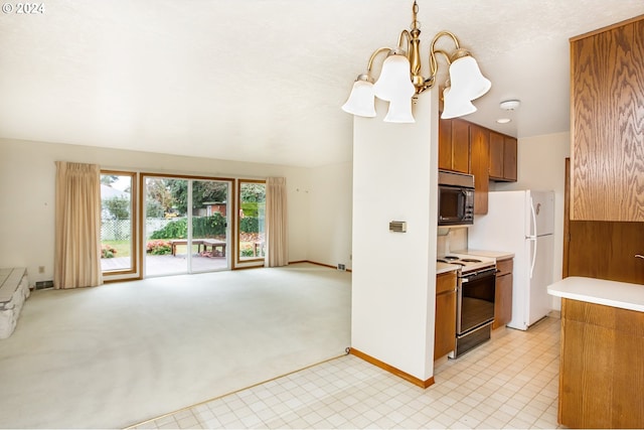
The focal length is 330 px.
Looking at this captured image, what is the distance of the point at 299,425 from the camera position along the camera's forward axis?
6.73ft

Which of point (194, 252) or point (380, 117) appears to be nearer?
point (380, 117)

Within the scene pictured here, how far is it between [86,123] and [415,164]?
404 cm

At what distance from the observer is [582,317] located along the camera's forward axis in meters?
1.93

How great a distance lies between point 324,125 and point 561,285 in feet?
9.74

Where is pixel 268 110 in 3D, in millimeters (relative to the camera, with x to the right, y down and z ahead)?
(-576, -1120, 3531)

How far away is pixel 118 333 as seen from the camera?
3.56 metres

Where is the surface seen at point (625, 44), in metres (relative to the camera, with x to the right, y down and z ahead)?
(1.69, -0.95, 1.83)

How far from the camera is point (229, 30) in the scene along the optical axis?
1967 millimetres

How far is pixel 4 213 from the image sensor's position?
5.02 metres

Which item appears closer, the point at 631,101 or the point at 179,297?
the point at 631,101

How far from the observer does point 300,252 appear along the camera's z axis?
26.8 ft

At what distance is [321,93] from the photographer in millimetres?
3002

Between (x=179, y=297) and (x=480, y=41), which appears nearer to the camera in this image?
(x=480, y=41)

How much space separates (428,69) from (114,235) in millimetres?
5846

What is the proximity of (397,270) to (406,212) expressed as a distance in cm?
47

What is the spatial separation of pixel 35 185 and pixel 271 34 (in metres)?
5.33

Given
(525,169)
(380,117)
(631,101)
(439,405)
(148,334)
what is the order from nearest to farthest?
1. (631,101)
2. (439,405)
3. (380,117)
4. (148,334)
5. (525,169)

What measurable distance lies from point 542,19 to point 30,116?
4989mm

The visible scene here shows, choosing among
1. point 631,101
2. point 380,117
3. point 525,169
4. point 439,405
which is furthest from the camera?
point 525,169

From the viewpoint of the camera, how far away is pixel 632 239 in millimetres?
3320

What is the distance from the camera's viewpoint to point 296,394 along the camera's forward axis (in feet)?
7.91

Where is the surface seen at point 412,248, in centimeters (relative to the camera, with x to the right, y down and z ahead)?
(70, 26, 256)
